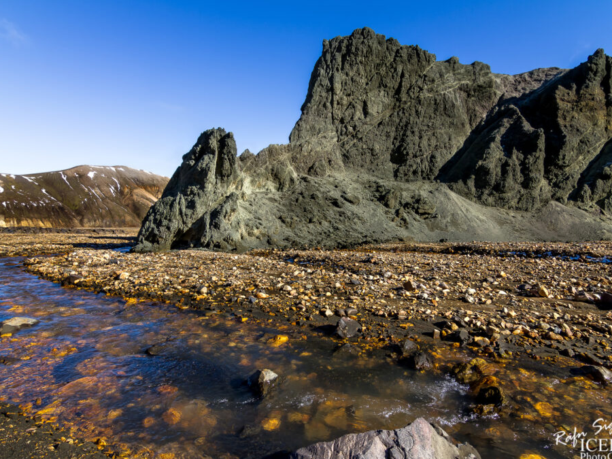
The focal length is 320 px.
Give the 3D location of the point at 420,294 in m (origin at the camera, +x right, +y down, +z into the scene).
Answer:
(3.43, 1.95, 9.51)

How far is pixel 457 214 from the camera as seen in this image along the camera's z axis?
33.8 m

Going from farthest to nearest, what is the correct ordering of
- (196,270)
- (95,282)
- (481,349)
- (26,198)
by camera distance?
(26,198) > (196,270) > (95,282) > (481,349)

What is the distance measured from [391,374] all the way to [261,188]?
83.4 ft

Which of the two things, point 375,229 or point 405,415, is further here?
point 375,229

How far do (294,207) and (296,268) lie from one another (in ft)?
49.3

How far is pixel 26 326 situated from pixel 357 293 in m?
8.56

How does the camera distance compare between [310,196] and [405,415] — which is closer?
[405,415]

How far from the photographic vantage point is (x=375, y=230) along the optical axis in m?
30.0

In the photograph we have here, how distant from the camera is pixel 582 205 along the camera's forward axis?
128ft

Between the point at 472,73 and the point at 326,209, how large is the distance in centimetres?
3407

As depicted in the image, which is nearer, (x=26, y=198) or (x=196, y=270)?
(x=196, y=270)

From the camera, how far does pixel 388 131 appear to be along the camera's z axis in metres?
40.6

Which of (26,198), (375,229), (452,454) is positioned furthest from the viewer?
(26,198)

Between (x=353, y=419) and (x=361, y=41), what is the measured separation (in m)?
44.1

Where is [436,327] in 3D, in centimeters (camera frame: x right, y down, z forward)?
(300, 225, 731)

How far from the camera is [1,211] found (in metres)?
63.4

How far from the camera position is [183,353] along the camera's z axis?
250 inches

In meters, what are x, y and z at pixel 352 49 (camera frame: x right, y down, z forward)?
(5.78, -22.08, 39.30)

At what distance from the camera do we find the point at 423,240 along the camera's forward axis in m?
31.3

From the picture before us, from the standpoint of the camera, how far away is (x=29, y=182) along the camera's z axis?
76.0 m

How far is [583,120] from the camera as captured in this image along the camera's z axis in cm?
3933

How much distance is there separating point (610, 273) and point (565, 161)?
34.5m
